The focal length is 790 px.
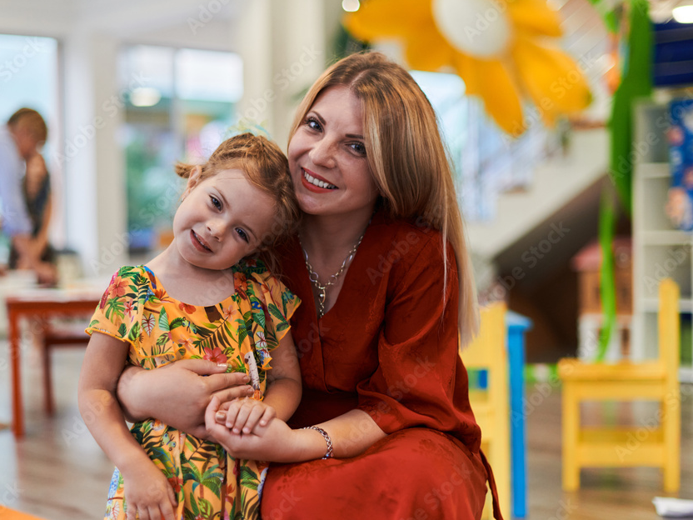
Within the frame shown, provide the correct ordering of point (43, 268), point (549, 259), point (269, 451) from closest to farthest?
point (269, 451)
point (43, 268)
point (549, 259)

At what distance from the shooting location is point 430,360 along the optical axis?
127cm

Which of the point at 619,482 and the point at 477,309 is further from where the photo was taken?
the point at 619,482

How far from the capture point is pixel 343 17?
5.59 m

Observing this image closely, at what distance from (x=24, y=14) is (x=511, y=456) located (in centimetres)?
642

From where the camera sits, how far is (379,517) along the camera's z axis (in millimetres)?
1134

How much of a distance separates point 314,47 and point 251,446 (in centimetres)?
480

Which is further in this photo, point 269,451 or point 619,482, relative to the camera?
point 619,482

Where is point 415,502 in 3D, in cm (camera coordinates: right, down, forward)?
(10, 35, 113)

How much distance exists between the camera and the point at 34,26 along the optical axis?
7.22 metres

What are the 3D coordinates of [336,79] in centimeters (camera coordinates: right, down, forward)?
(-2, -30, 133)

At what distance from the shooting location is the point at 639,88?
4237mm

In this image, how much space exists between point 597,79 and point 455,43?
4111 mm

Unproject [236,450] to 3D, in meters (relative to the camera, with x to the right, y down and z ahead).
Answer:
(-0.16, 0.28, 1.14)

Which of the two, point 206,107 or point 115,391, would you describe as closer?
point 115,391

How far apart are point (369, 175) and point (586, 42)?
816 cm

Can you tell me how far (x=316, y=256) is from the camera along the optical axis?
54.8 inches

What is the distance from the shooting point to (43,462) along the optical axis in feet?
10.0

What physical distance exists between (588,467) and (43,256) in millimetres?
4524

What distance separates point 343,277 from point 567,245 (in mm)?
5711

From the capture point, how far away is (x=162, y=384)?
115 cm

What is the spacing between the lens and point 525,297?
21.7 feet

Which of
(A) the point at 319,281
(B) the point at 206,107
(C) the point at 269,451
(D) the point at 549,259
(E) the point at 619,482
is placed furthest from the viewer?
(B) the point at 206,107
